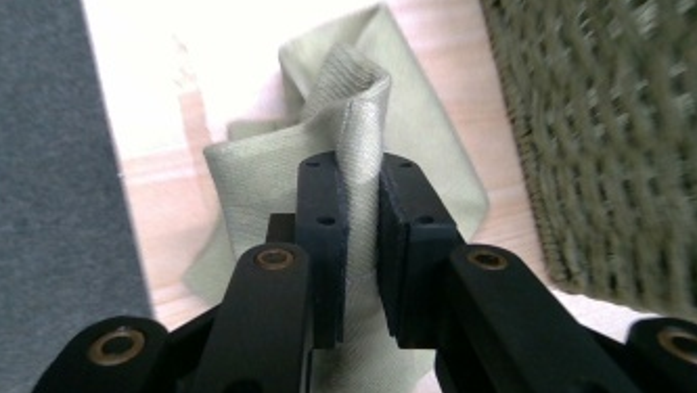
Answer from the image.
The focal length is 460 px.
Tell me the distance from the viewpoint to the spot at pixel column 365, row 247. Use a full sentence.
The camera is separated from the spot at pixel column 365, row 247 by 0.099 m.
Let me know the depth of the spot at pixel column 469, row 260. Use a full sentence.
The distance between the lens and the spot at pixel column 469, row 260 is 0.078 m.
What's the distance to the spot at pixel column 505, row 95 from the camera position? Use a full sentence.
The camera depth at the spot at pixel column 505, row 95 is 0.185 m.
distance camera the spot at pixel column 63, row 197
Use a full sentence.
The spot at pixel column 63, row 197 lies at roughly 0.749 m from the camera.
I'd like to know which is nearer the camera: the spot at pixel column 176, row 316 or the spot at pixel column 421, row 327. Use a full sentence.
Between the spot at pixel column 176, row 316 and the spot at pixel column 421, row 327, the one that comes first in depth is the spot at pixel column 421, row 327.
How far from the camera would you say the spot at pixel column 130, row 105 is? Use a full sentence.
In this image, the depth of the spot at pixel column 130, row 105 is roughly 0.167 m.
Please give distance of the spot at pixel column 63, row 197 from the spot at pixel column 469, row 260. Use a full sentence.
distance from the spot at pixel column 63, row 197 to the spot at pixel column 469, row 260 is roughly 0.842 m
